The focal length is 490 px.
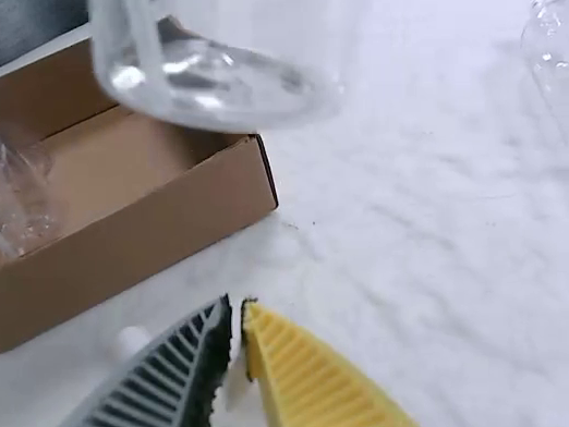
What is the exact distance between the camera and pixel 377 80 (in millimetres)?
310

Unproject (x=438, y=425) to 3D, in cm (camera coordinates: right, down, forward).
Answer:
(5.5, 7.5, 17.7)

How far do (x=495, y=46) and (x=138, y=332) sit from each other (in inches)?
10.53

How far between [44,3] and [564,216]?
1.382 ft

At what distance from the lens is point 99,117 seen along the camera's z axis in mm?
332

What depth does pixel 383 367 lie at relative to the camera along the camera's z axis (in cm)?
19.3

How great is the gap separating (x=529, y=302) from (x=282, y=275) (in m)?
0.10

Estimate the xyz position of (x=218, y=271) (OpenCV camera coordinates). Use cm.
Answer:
(-3.2, 2.8, 23.5)

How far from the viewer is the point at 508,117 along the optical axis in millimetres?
270

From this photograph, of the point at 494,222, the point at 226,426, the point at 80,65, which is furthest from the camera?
the point at 80,65

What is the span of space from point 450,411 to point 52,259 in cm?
16.6

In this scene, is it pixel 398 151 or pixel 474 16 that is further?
pixel 474 16

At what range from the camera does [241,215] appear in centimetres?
24.1

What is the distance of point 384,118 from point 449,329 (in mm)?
134

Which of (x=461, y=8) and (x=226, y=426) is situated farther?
(x=461, y=8)

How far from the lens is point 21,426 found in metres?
0.20

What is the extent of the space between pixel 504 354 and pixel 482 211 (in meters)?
0.07

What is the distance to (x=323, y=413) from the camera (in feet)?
0.29

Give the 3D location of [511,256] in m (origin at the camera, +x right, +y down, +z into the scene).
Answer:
(0.097, 0.018, 0.215)

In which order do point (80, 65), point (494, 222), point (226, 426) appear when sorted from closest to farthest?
1. point (226, 426)
2. point (494, 222)
3. point (80, 65)

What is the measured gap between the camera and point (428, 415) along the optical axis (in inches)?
7.05

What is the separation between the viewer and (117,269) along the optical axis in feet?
0.73

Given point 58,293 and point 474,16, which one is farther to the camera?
point 474,16
